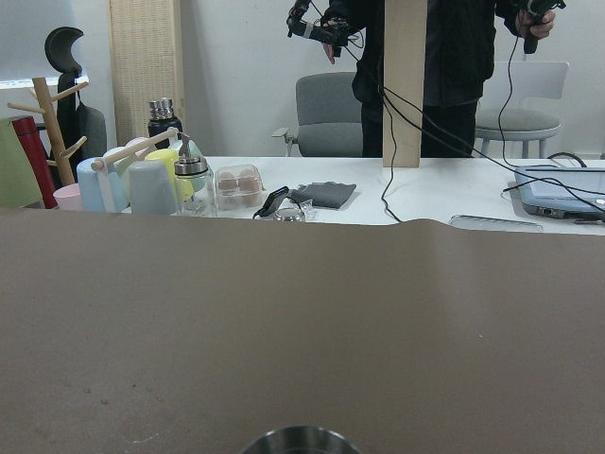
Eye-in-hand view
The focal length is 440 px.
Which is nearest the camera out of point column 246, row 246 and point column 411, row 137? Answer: point column 246, row 246
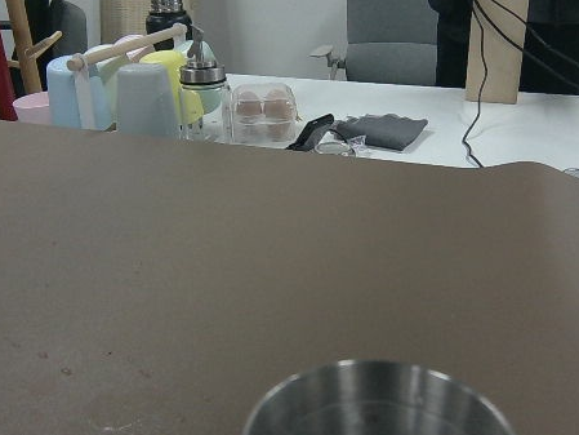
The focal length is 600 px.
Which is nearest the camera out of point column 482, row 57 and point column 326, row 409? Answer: point column 326, row 409
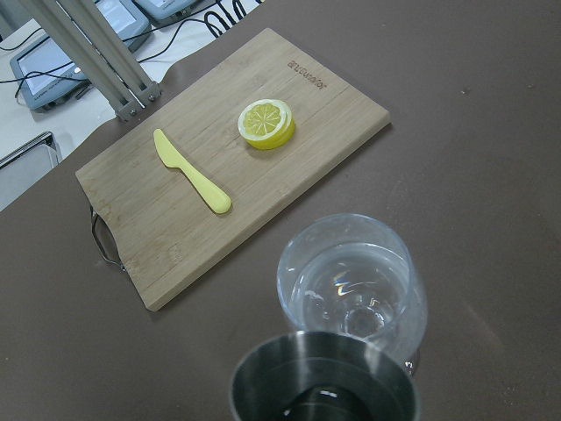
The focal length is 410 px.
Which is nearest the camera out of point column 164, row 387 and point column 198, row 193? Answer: point column 164, row 387
